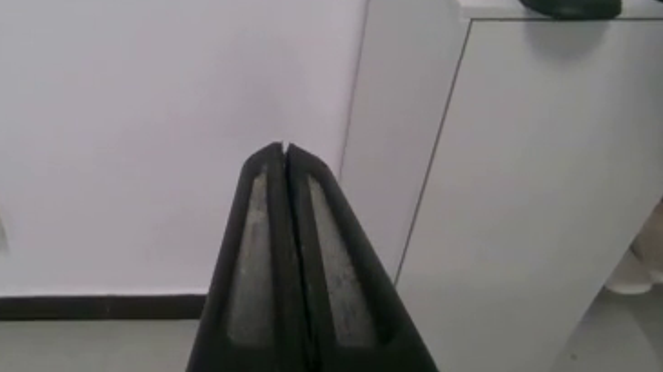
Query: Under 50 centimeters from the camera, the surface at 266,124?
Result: No
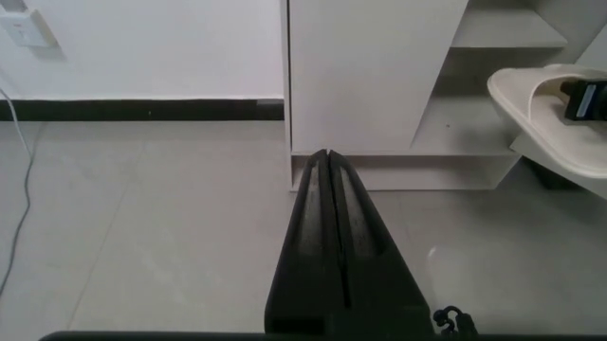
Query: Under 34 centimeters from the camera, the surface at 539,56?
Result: No
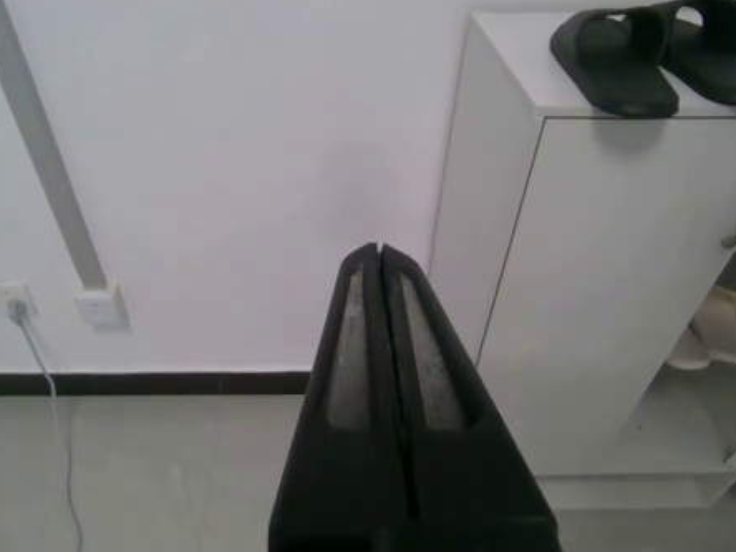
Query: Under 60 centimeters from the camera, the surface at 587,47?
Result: Yes
